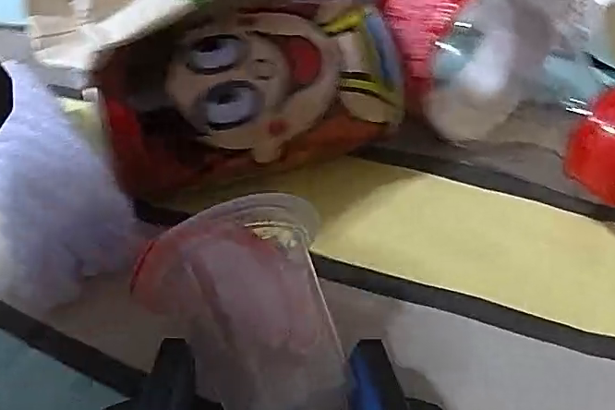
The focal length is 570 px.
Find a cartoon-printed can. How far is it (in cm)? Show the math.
Position in the image: (280, 86)
Edges: (232, 10), (269, 171)
Size in pixels = √((269 − 232)² + (171 − 10)²) = 165 px
Real size ≈ 4.5 cm
Distance from the camera = focal length × real size ÷ size in pixels = 570 × 4.5 ÷ 165 = 15.5 cm
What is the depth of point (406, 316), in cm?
13.9
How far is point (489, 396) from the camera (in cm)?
12.0
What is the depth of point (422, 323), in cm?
13.6
